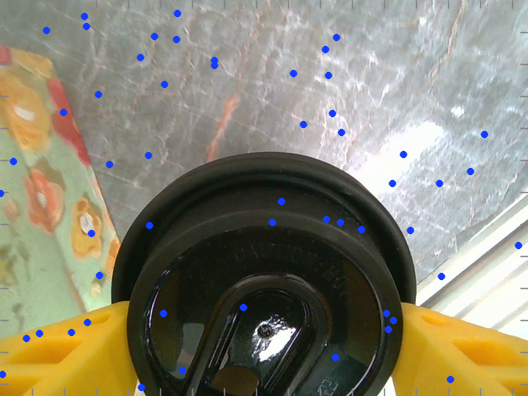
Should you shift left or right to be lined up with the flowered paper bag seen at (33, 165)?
left
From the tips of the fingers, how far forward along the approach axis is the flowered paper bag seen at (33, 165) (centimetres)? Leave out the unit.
8.1
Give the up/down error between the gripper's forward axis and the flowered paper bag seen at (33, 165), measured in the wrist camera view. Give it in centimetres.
up 1.7
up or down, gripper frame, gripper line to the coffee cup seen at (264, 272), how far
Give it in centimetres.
up 1.9
